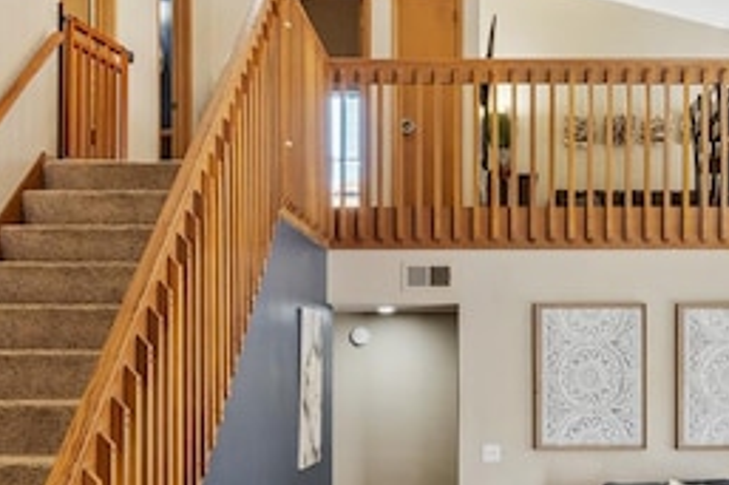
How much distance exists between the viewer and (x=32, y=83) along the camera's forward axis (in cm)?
586

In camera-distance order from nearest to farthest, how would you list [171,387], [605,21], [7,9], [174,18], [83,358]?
[171,387] < [83,358] < [7,9] < [174,18] < [605,21]

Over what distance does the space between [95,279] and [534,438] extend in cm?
334

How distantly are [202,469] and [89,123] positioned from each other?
3453 millimetres

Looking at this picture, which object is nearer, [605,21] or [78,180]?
[78,180]

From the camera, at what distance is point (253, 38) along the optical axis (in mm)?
4655

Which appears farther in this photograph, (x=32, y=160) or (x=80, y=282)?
(x=32, y=160)

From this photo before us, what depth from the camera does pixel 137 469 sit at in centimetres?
298

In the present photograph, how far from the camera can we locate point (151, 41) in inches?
309

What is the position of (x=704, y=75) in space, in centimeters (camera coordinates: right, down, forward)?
(226, -110, 724)

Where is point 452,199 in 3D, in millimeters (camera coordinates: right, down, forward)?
(599, -276, 7421)

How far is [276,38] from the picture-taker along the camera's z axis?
5.25 metres

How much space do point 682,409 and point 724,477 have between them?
1.73 feet

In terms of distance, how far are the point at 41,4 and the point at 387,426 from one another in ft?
12.9

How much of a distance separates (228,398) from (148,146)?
4.04 meters

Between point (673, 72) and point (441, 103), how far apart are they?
5.13 feet

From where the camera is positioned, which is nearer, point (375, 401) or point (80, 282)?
point (80, 282)

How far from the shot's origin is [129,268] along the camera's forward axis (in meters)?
4.87

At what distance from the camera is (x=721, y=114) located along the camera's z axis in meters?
7.14

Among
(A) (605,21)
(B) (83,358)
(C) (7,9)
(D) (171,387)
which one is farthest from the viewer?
(A) (605,21)

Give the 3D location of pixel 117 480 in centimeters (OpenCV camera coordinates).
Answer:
(-61, 60, 275)

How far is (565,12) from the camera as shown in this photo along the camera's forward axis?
1196 cm

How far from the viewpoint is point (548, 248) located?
23.9 feet
